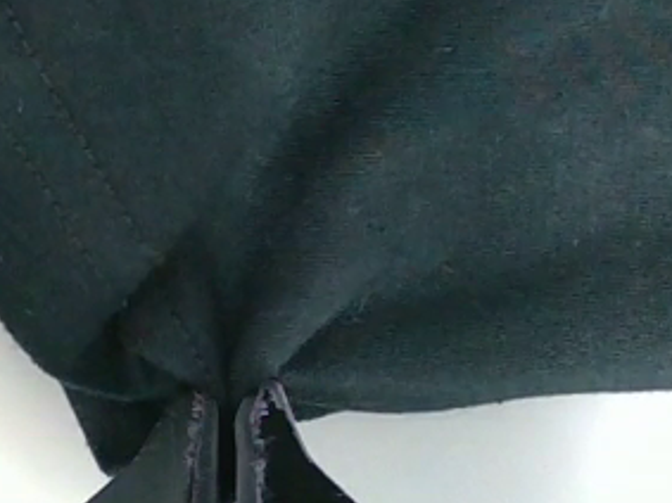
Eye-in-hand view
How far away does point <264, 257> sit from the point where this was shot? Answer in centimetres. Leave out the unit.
13.4
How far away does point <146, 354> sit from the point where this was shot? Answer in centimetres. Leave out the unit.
13.8
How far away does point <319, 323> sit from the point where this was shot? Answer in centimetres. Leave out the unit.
13.6
